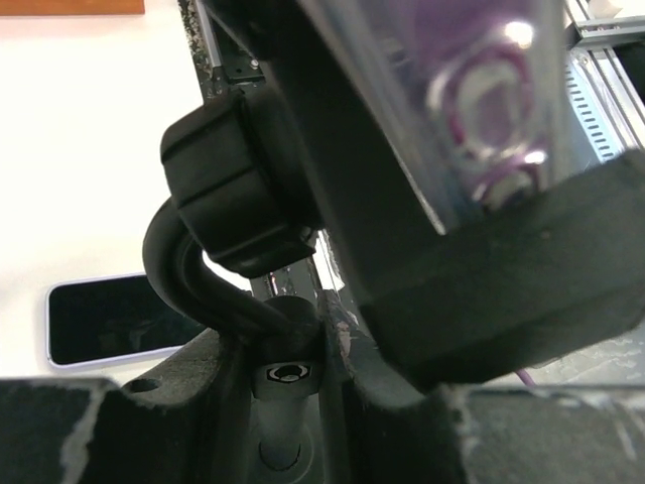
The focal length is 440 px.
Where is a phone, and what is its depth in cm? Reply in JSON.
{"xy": [113, 323], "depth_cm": 38.4}
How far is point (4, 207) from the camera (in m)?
0.405
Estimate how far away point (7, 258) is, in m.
0.391
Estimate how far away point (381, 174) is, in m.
0.063
